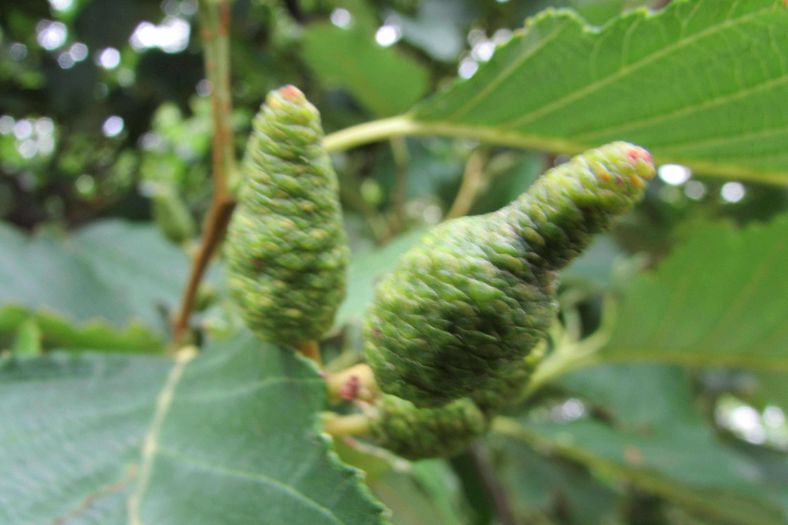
how wide would u say the green alder cone at (492,281) is
Approximately 1.0 centimeters.
Estimate how far from the lens the green alder cone at (492,281) is.
Approximately 5.4 centimeters.
